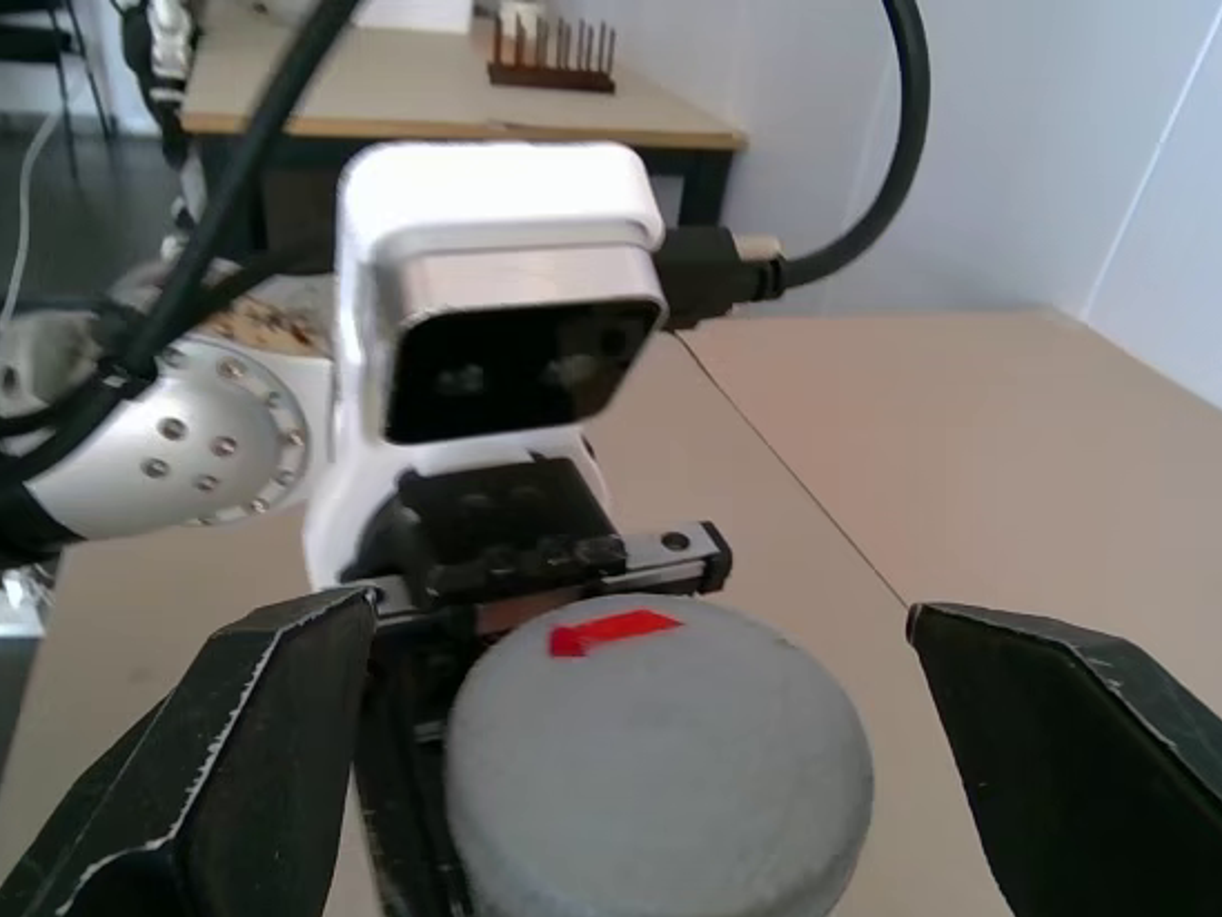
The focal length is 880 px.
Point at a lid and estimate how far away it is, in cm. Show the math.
Location: (662, 766)
Edge pixels: (448, 784), (871, 784)
Span in pixels = 871 - 448 = 423 px
True span ≈ 4.5 cm
Depth = focal length * true span / span in pixels = 880 * 4.5 / 423 = 9.4 cm
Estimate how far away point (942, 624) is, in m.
0.095
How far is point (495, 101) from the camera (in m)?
1.114
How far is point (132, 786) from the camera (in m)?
0.061
